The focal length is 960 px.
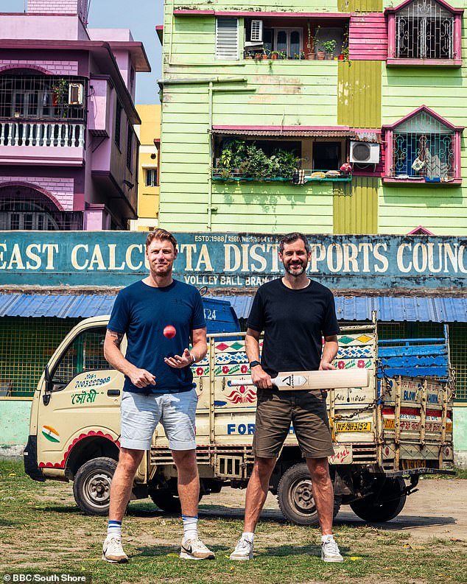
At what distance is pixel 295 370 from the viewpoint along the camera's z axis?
268 inches

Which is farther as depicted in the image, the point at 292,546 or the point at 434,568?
the point at 292,546

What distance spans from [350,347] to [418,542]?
2170mm

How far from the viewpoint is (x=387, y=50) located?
2264 centimetres

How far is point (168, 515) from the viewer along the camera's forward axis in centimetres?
1091

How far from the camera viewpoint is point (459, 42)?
2252 centimetres

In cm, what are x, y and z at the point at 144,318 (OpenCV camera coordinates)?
(-62, 18, 668)

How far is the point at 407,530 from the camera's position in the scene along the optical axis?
32.2 feet

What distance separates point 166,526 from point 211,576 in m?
3.52

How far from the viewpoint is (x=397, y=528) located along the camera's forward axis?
10070 millimetres

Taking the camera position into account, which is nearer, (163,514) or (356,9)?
(163,514)

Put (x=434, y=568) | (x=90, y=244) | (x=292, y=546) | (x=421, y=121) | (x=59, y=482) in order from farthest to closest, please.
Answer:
(x=421, y=121)
(x=90, y=244)
(x=59, y=482)
(x=292, y=546)
(x=434, y=568)

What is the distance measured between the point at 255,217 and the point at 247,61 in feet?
12.3

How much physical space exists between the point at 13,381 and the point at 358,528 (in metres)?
10.2

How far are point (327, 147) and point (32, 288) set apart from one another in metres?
8.22

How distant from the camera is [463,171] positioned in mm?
22422

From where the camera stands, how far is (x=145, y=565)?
6270mm

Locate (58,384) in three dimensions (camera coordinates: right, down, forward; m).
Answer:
(-2.00, 1.06, 11.00)

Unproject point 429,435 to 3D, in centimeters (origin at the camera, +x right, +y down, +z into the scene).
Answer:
(214, 156, 1049)

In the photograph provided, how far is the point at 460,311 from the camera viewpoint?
17.4 metres

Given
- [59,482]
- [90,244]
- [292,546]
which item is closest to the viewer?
[292,546]

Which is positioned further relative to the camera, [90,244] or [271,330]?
[90,244]

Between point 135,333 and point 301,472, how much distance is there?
3831 millimetres
